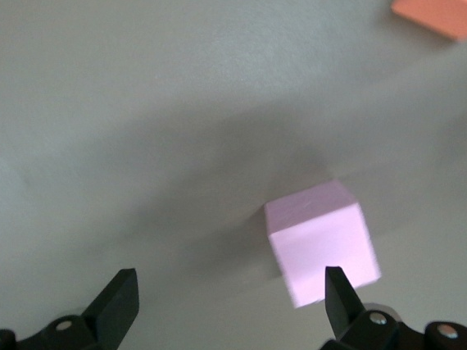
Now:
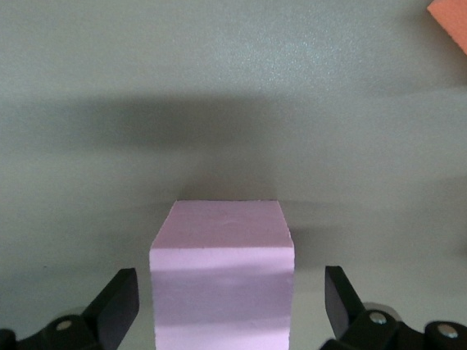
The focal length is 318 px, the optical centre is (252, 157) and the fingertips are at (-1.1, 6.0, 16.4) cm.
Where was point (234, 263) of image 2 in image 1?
[322, 227]
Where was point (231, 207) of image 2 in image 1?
[305, 194]
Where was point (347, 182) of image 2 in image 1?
[380, 147]
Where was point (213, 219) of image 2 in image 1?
[297, 205]
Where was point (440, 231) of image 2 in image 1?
[464, 157]
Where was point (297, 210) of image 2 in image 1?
[352, 179]
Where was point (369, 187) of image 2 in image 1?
[397, 145]
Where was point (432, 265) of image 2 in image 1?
out of view
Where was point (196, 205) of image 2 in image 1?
[281, 200]
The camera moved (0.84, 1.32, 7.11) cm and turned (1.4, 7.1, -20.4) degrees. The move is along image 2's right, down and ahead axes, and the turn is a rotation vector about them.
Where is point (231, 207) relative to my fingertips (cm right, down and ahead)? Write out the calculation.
In image 1: (305, 194)
Lens distortion: small
Without the rotation = (305, 194) rotated by (-1.4, -7.1, 20.4) degrees = (249, 210)
Disparity in x = 249 - 231 = 18 px
Pixels from centre = 249 - 252 = -3 px
Depth = (focal length * move right - pixels from centre * move ahead) / disparity = (318 * 0.84 - (-3) * 7.11) / 18 = (267.12 - (-21.33)) / 18 = 288.45 / 18 = 16.0 cm
Right of the camera = (x - centre x) * depth / focal length = (231 - 252) * 16.0 / 318 = -1.1 cm
Down from the camera = (y - centre y) * depth / focal length = (207 - 157) * 16.0 / 318 = 2.5 cm
From the fingertips = (right, down, depth) - fingertips = (-1.1, 2.5, 16.0) - (-1.1, 6.0, 16.4) = (0.0, -3.5, -0.4) cm
Would closing now pinch that exact spot? no
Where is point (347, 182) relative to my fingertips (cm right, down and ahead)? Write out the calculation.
In image 1: (380, 147)
Lens distortion: small
Without the rotation = (380, 147) rotated by (-1.4, -7.1, 20.4) degrees = (331, 192)
Disparity in x = 331 - 347 = -16 px
Pixels from centre = 331 - 252 = 79 px
Depth = (focal length * move right - pixels from centre * move ahead) / disparity = (318 * 0.84 - 79 * 7.11) / (-16) = (267.12 - 561.69) / (-16) = -294.57 / (-16) = 18.4 cm
Right of the camera = (x - centre x) * depth / focal length = (347 - 252) * 18.4 / 318 = 5.5 cm
Down from the camera = (y - centre y) * depth / focal length = (182 - 157) * 18.4 / 318 = 1.4 cm
From the fingertips = (right, down, depth) - fingertips = (5.5, 1.4, 18.4) - (-1.1, 6.0, 16.4) = (6.6, -4.6, 2.0) cm
Would closing now pinch that exact spot? no
